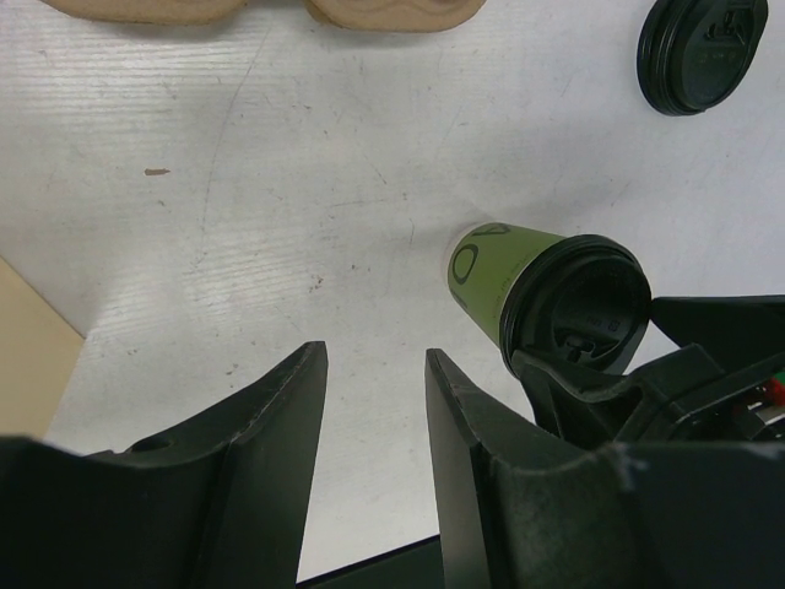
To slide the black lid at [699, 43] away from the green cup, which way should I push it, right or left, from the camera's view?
right
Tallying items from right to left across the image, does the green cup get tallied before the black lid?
no
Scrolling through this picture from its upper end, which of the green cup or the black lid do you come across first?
the black lid
